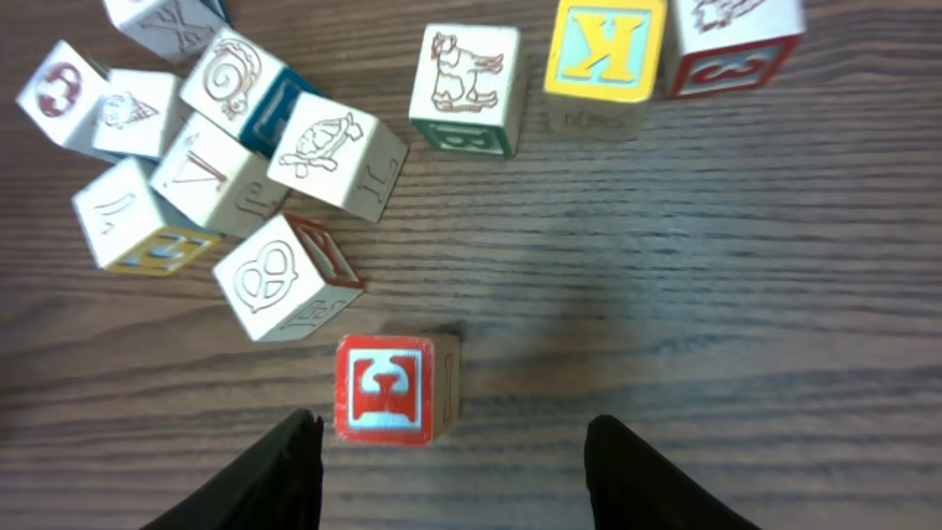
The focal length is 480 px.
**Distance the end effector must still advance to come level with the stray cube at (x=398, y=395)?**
1.3 inches

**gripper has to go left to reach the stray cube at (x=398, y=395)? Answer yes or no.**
Yes

